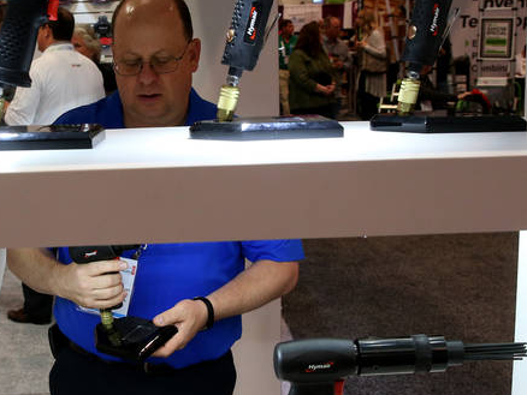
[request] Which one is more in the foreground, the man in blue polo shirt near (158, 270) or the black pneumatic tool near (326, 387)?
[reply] the black pneumatic tool
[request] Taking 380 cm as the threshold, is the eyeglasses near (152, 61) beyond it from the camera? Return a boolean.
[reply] false
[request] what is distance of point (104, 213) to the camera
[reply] 104 cm
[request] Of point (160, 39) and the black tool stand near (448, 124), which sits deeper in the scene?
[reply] point (160, 39)
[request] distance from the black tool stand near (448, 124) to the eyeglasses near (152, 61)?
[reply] 76 cm
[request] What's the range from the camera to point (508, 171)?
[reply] 103 cm
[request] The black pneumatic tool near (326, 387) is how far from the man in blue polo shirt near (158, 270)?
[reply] 70 cm
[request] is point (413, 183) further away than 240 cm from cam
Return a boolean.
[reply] false
